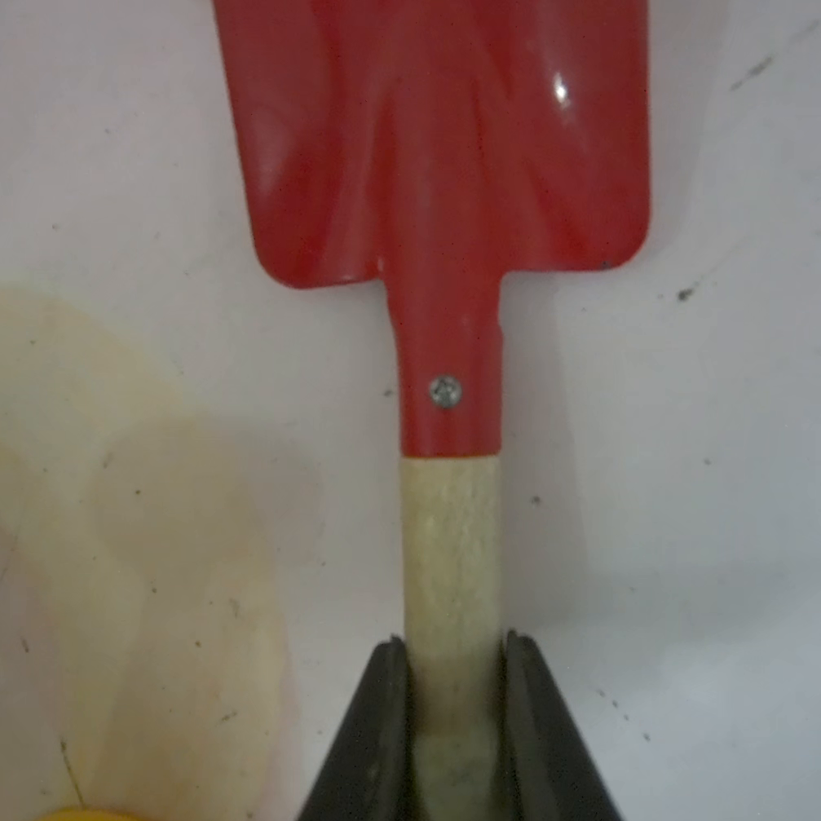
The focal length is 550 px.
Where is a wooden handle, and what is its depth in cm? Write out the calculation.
Pixel: (453, 628)
Endpoints: (409, 660), (500, 658)
Apparent span = √((500 − 409)² + (660 − 658)²) = 91 px
Real span ≈ 1.4 cm
Depth = focal length × real span ÷ apparent span = 550 × 1.4 ÷ 91 = 8.5 cm
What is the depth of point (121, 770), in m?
0.126
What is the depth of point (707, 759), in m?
0.101
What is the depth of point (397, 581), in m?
0.110
